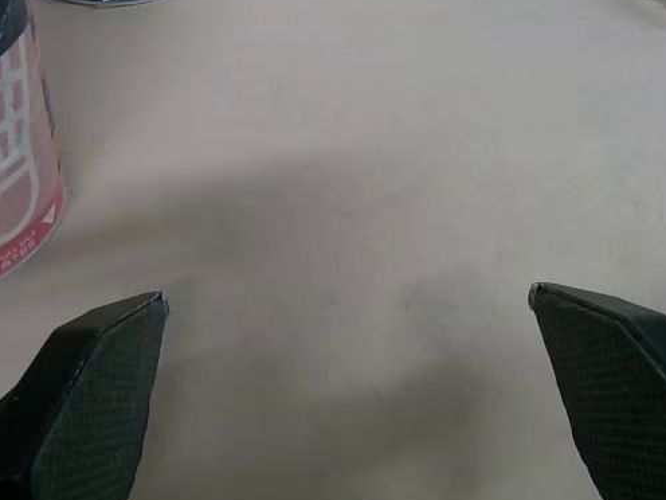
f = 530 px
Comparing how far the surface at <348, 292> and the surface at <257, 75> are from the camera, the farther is the surface at <257, 75>.
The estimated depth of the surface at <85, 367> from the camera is 2.6 inches.
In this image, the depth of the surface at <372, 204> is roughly 6.9 inches.
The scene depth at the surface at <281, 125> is 7.5 inches.
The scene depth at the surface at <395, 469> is 4.8 inches.
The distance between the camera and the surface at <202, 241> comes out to 5.9 inches.
